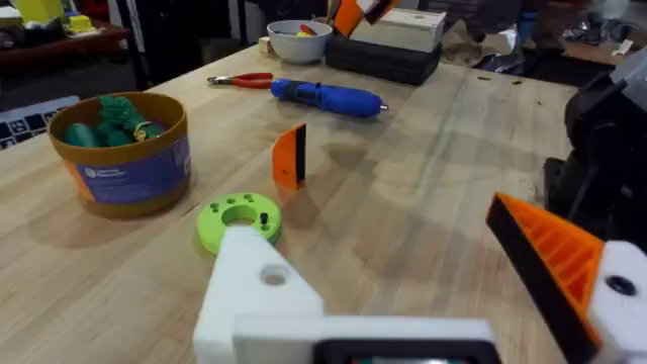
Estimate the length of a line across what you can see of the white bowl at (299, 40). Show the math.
True span ≈ 12.8 cm
Opposite edges: (270, 41), (327, 41)
Apparent span = 327 - 270 = 57 px
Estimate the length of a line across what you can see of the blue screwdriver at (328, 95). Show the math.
True span ≈ 4.5 cm
Opposite edges: (326, 110), (330, 85)
Apparent span = √((330 - 326)² + (110 - 85)²) = 25 px
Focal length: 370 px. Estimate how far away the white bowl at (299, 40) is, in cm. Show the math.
Distance from the camera = focal length × true span / apparent span = 370 × 12.8 / 57 = 83.1 cm
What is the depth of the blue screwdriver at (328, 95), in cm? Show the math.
Distance from the camera = focal length × true span / apparent span = 370 × 4.5 / 25 = 66.6 cm
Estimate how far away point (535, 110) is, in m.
0.71
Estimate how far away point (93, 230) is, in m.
0.40
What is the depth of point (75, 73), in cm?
320.7
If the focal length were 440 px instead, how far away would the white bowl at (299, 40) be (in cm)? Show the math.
Distance from the camera = focal length × true span / apparent span = 440 × 12.8 / 57 = 98.8 cm
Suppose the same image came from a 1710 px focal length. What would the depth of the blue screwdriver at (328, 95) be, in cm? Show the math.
Distance from the camera = focal length × true span / apparent span = 1710 × 4.5 / 25 = 307.8 cm
